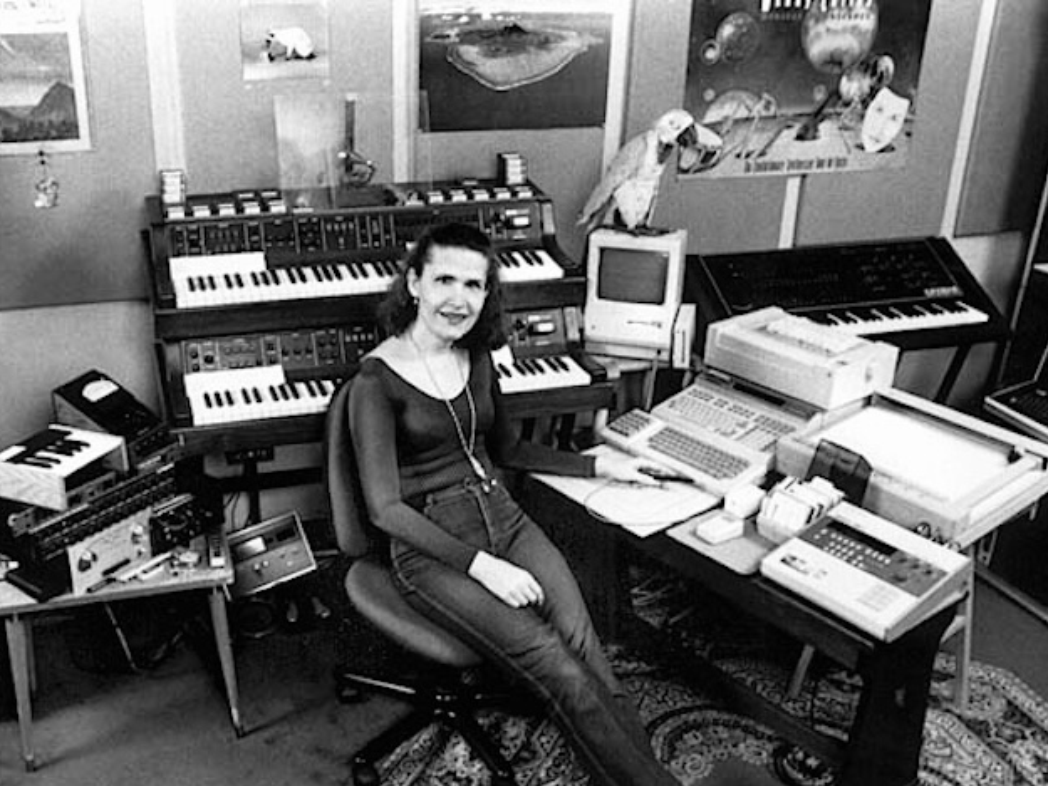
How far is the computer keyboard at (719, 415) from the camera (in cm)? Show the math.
Opposite edges: (651, 410), (805, 422)
True size ≈ 39.8 cm
Size in pixels = √((805 − 651)² + (422 − 410)²) = 154 px
Focal length ≈ 1220 px
Depth = focal length × true size / size in pixels = 1220 × 39.8 / 154 = 315.3 cm
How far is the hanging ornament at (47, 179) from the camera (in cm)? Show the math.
Opposite edges: (44, 150), (40, 209)
True size ≈ 16.0 cm
Size in pixels = √((44 − 40)² + (209 − 150)²) = 59 px
Depth = focal length × true size / size in pixels = 1220 × 16.0 / 59 = 330.8 cm
